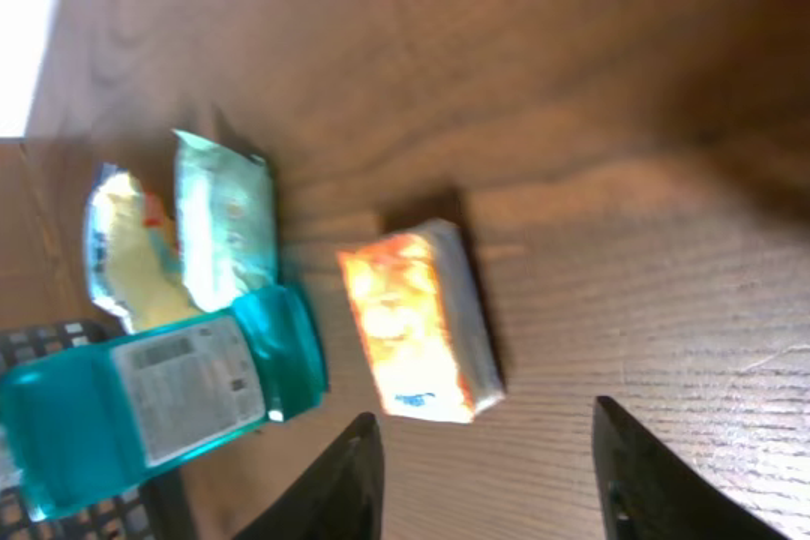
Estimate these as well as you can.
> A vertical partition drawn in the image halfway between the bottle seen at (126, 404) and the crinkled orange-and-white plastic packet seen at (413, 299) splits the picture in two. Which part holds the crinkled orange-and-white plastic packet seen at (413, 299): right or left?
right
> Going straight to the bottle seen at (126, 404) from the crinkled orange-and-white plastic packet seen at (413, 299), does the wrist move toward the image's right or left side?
left
